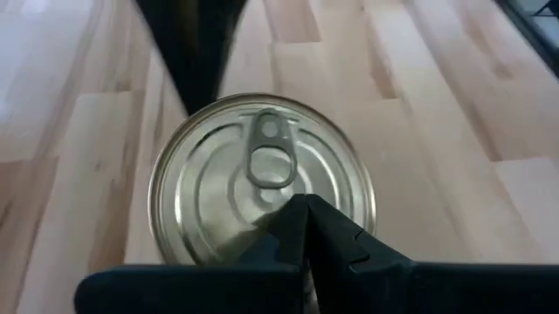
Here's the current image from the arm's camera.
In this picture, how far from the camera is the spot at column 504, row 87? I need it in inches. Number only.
7

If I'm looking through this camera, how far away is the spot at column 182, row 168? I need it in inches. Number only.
5

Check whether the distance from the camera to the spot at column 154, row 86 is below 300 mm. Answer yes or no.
Yes.

